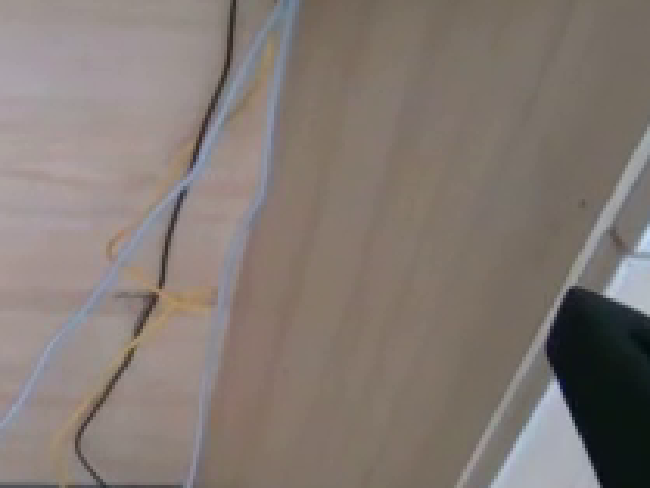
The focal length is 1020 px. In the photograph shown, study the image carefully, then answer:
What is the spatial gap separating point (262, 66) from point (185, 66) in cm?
6.8

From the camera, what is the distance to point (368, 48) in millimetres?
718

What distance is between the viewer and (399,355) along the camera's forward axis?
63.2 cm

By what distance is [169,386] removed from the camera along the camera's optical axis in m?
1.161

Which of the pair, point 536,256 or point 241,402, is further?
point 241,402

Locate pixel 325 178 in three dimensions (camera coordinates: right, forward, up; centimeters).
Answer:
(-0.1, 79.8, 4.5)

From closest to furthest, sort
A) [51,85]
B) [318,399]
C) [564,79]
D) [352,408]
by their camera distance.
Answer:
[564,79] < [352,408] < [318,399] < [51,85]

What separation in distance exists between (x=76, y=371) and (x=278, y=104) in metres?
0.394

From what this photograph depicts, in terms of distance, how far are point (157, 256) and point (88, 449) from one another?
0.309 metres

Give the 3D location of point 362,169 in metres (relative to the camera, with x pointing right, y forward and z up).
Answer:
(0.023, 0.718, 0.046)

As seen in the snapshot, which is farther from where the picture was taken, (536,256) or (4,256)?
(4,256)

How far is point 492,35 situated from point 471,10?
0.035 meters

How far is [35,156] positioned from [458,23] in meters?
0.492

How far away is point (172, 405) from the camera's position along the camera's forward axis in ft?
3.876

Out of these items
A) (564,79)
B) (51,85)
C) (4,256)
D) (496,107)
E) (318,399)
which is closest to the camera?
(564,79)

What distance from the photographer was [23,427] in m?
1.170

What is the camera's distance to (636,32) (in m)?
0.421

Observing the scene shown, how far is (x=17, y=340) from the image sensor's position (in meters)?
1.085

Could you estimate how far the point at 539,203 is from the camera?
19.01 inches

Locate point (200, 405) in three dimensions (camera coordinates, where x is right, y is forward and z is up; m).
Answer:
(-0.137, 1.180, -0.184)

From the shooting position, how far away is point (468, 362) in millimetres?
541

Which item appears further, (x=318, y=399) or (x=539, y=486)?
(x=318, y=399)

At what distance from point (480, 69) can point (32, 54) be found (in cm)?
46.9
